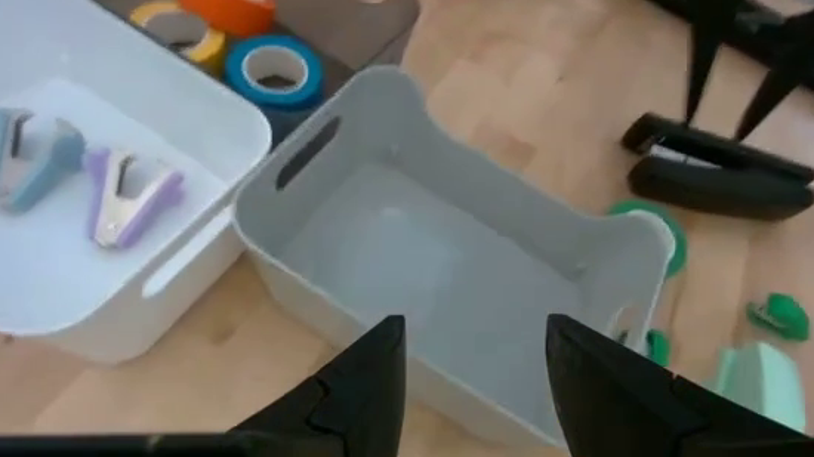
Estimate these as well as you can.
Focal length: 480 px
> For the purple staple remover at (125, 215), what's the left/right correction for the gripper? No need to be exact.
Left 18 centimeters.
> Calculate the tool-frame translation, excluding approach, that aligns the gripper with the white tray at (56, 59). No need to be exact.
Left 24 centimeters; up 6 centimeters.
> Which of the blue tape roll at (270, 55) and the grey bin at (391, 227) sits nearer to my fingertips?
The grey bin.
